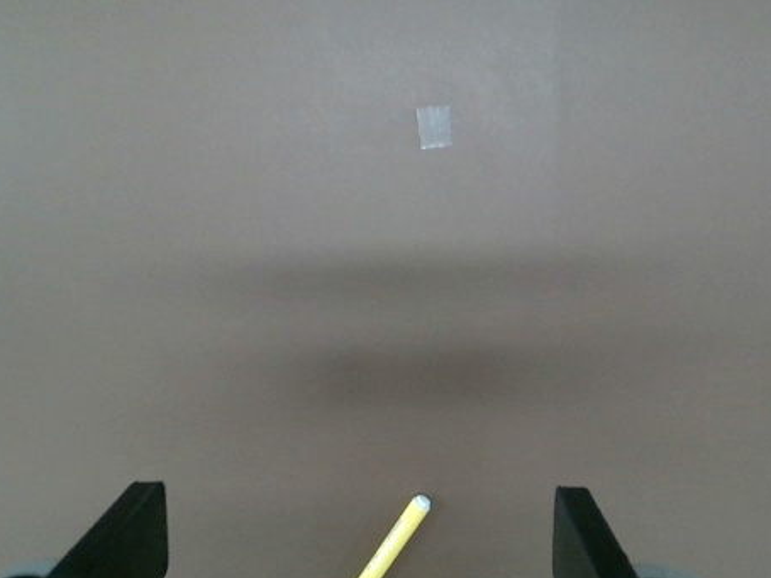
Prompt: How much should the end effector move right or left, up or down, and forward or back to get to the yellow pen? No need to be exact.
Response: 0.02 m right, 0.18 m down and 0.35 m forward in the gripper frame.

